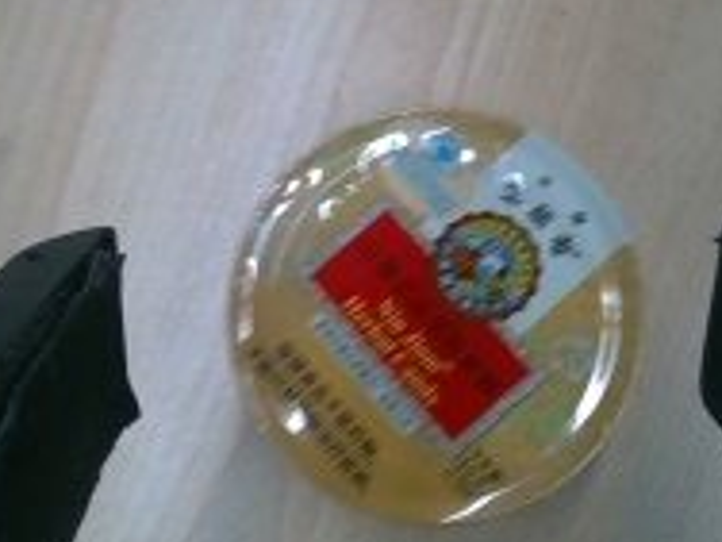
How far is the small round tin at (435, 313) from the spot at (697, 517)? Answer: About 6.7 centimetres.
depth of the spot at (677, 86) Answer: Looks like 16.3 centimetres.
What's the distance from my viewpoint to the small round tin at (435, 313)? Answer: About 13.8 centimetres from the camera.
